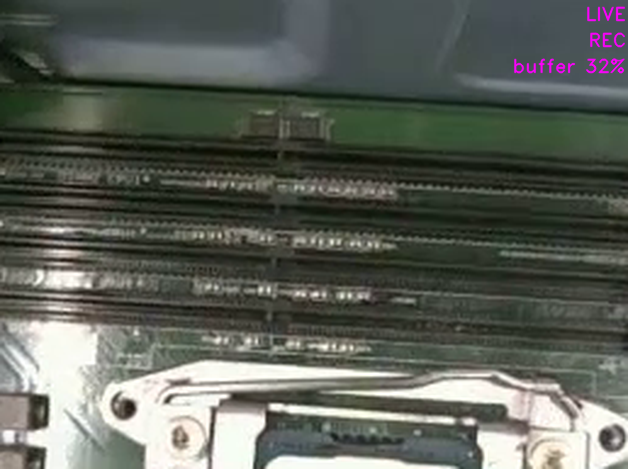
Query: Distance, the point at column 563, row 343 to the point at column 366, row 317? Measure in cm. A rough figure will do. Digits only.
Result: 4
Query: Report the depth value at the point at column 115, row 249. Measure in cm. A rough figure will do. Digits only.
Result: 19
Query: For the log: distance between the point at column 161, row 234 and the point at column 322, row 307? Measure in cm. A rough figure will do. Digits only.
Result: 3
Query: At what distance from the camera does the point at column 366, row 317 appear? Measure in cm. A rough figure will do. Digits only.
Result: 19
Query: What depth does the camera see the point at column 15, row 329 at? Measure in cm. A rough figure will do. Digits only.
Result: 19
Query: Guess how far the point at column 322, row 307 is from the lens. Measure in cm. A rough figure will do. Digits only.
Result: 19
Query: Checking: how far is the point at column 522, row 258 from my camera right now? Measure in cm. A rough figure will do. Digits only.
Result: 19
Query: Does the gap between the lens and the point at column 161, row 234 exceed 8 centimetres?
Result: yes
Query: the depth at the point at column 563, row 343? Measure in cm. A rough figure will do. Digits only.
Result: 19
